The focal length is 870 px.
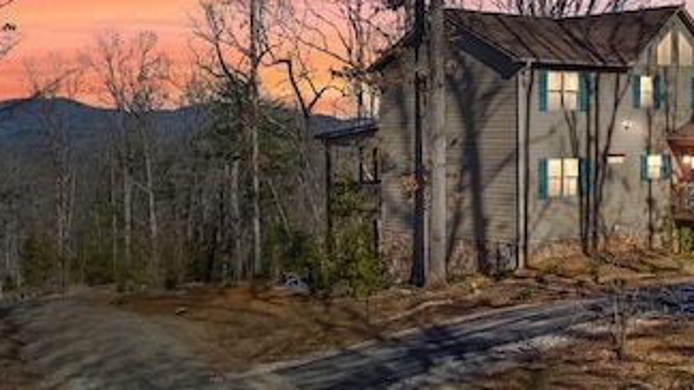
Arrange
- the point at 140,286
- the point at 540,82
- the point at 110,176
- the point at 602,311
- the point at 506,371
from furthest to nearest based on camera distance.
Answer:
the point at 110,176 → the point at 140,286 → the point at 540,82 → the point at 602,311 → the point at 506,371

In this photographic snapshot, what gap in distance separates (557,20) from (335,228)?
43.4 ft

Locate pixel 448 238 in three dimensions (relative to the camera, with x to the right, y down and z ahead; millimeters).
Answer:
(3756, 1609, 31709)

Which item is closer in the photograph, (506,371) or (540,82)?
(506,371)

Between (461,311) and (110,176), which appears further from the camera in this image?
(110,176)

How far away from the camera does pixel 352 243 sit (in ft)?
83.6

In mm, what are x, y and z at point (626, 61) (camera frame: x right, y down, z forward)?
(9988, -4789, 29902)

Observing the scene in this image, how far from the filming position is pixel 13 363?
2157cm

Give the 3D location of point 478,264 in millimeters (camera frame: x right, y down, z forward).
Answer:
(4668, 2459, 30417)

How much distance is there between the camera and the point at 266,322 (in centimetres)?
2342

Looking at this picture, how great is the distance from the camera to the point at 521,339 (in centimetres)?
1733

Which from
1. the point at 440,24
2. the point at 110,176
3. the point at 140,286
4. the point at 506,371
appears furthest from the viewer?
the point at 110,176

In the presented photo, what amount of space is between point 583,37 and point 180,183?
36913mm

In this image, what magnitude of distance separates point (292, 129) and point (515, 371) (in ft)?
92.4

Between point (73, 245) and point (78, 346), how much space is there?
139ft

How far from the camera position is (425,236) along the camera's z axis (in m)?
28.9

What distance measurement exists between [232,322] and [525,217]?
10.5m

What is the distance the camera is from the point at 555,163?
2933cm

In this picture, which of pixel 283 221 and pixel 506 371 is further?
pixel 283 221

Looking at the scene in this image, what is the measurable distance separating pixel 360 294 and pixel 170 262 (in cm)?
1957

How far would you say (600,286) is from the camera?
77.3 ft

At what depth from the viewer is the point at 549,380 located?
555 inches

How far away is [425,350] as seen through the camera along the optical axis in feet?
57.9
